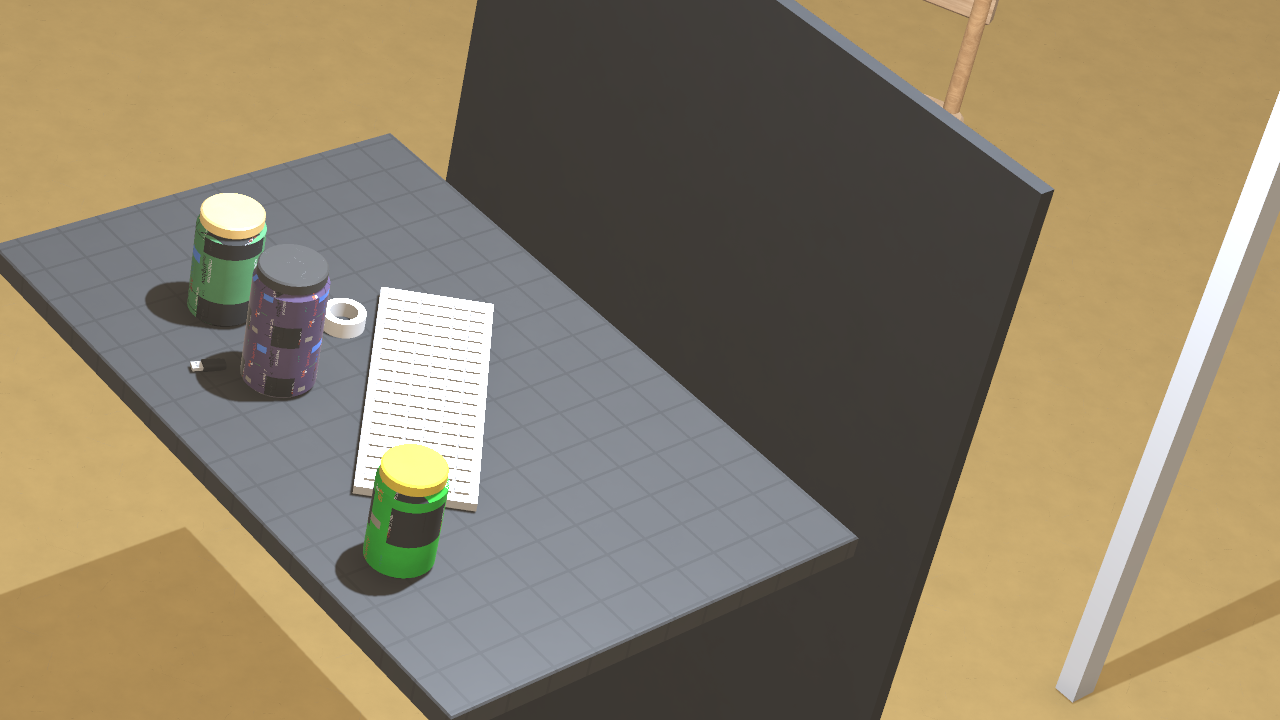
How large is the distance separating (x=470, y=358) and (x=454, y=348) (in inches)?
0.92

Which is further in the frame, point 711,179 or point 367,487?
point 711,179

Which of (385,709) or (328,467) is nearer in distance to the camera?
(328,467)

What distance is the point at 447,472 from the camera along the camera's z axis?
111.04 inches

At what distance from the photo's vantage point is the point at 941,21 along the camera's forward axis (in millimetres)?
5848

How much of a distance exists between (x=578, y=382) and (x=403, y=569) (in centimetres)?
41.5

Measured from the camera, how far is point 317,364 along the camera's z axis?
3070mm

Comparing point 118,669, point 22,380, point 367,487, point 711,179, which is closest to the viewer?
point 367,487

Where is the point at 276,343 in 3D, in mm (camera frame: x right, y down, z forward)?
(-385, -17, 3012)

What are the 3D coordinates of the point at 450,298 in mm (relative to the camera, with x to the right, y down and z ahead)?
(-216, -70, 3242)

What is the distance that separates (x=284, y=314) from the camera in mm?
2989

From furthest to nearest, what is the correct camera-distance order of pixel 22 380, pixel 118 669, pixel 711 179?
pixel 22 380 → pixel 118 669 → pixel 711 179

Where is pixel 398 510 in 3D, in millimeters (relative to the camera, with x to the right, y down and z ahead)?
(-239, 149, 2809)

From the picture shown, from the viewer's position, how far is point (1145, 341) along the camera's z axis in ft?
16.56

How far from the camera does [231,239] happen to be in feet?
10.08

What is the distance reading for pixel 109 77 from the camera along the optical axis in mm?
5100

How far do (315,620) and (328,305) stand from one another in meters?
1.00

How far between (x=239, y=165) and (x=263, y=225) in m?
1.90

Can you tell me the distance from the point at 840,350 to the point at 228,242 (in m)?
0.69

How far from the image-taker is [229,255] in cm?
307.9

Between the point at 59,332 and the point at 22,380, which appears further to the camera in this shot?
the point at 22,380

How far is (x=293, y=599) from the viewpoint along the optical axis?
4101 millimetres

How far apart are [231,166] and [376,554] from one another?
2208 millimetres
